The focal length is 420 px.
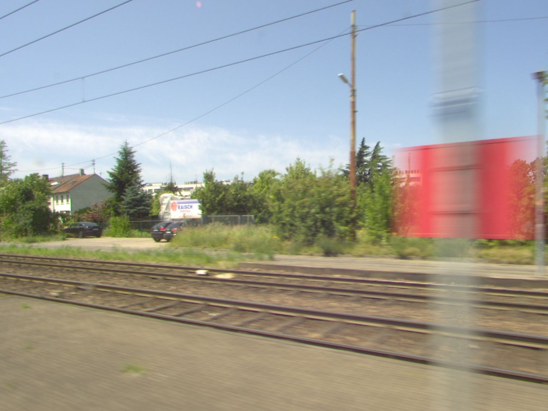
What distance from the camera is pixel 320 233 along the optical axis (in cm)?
2031

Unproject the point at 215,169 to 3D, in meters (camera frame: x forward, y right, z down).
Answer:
(34.73, -4.78, -2.84)

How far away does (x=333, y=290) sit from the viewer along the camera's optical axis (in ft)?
28.7

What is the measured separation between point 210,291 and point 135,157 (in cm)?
3917

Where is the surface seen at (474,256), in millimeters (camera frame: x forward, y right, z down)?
(1717, 849, 206)

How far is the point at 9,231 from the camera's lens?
39018mm

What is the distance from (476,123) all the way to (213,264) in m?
12.8

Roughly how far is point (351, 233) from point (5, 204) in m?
32.2

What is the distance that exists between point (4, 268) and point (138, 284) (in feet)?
24.3

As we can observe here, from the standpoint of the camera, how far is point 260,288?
983cm

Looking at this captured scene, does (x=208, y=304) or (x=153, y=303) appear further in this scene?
(x=153, y=303)

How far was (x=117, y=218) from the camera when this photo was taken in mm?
40547

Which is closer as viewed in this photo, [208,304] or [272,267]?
[208,304]

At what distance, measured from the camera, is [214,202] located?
3419 centimetres

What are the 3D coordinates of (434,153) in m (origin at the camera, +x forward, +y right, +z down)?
(1.93, 0.75, -0.23)

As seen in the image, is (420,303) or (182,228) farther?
(182,228)

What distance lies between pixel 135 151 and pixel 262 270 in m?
37.2

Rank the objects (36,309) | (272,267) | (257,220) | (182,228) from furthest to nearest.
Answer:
1. (257,220)
2. (182,228)
3. (272,267)
4. (36,309)

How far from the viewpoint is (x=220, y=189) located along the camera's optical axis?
3515 cm

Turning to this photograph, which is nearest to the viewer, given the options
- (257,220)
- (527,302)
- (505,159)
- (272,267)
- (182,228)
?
(505,159)

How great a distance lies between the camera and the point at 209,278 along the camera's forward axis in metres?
10.8

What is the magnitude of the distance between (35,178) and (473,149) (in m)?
45.2

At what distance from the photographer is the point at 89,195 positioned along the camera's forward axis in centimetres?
7753
